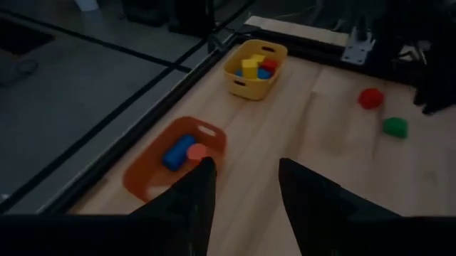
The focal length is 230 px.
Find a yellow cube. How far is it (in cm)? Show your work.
Location: (249, 63)
Endpoints: (250, 59), (250, 78)
Span in the image = 78 - 59 = 19 px
True span: about 4.1 cm
Distance from the camera = focal length * true span / span in the image = 230 * 4.1 / 19 = 49.6 cm
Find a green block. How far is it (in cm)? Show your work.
Location: (395, 124)
Endpoints: (395, 117), (395, 136)
Span in the image = 136 - 117 = 19 px
True span: about 3.4 cm
Distance from the camera = focal length * true span / span in the image = 230 * 3.4 / 19 = 41.2 cm
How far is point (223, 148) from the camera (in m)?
0.364
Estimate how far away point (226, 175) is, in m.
0.379
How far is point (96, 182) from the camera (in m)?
0.375
